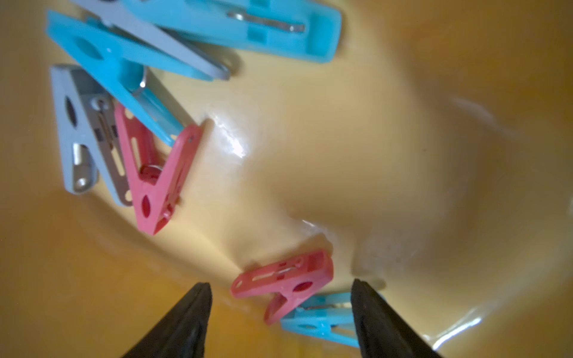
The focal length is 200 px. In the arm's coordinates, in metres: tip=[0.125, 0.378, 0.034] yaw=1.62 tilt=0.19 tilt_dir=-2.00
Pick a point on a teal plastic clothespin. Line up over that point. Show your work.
Teal plastic clothespin: pixel (293, 29)
Spot straight below the gripper: (284, 287)
Gap right in the image: about 0.003 m
Gap up in the image: about 0.098 m
Image right, in the arm's axes = (cos(yaw), sin(yaw)) = (cos(1.62), sin(1.62)) = (-0.049, 0.999)
Image up, in the arm's axes = (-sin(yaw), cos(yaw)) = (-0.999, -0.049)
Move = gap right * image right + gap up * image up = 0.003 * (-0.049, 0.999) + 0.098 * (-0.999, -0.049) = (-0.098, -0.002) m
Goal = tip + move = (0.125, 0.378) + (-0.098, -0.002) = (0.027, 0.376) m
Length of the move = sqrt((-0.098)^2 + (-0.002)^2) = 0.098 m
Lined up before moving (within 0.02 m)? 0.098 >= 0.02, so no
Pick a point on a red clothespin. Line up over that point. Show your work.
Red clothespin: pixel (295, 277)
Spot straight below the gripper: (284, 287)
Gap right in the image: about 0.005 m
Gap up in the image: about 0.009 m
Image right, in the arm's axes = (cos(yaw), sin(yaw)) = (cos(1.62), sin(1.62)) = (-0.049, 0.999)
Image up, in the arm's axes = (-sin(yaw), cos(yaw)) = (-0.999, -0.049)
Move = gap right * image right + gap up * image up = 0.005 * (-0.049, 0.999) + 0.009 * (-0.999, -0.049) = (-0.009, 0.005) m
Goal = tip + move = (0.125, 0.378) + (-0.009, 0.005) = (0.116, 0.383) m
Length of the move = sqrt((-0.009)^2 + 0.005^2) = 0.010 m
Lined up before moving (within 0.02 m)? 0.010 < 0.02, so yes
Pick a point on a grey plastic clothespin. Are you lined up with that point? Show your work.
Grey plastic clothespin: pixel (82, 101)
Spot straight below the gripper: (284, 287)
Gap right in the image: about -0.076 m
Gap up in the image: about 0.080 m
Image right, in the arm's axes = (cos(yaw), sin(yaw)) = (cos(1.62), sin(1.62)) = (-0.049, 0.999)
Image up, in the arm's axes = (-sin(yaw), cos(yaw)) = (-0.999, -0.049)
Move = gap right * image right + gap up * image up = -0.076 * (-0.049, 0.999) + 0.080 * (-0.999, -0.049) = (-0.076, -0.080) m
Goal = tip + move = (0.125, 0.378) + (-0.076, -0.080) = (0.049, 0.298) m
Length of the move = sqrt((-0.076)^2 + (-0.080)^2) = 0.110 m
Lined up (within 0.02 m)? 0.110 >= 0.02, so no
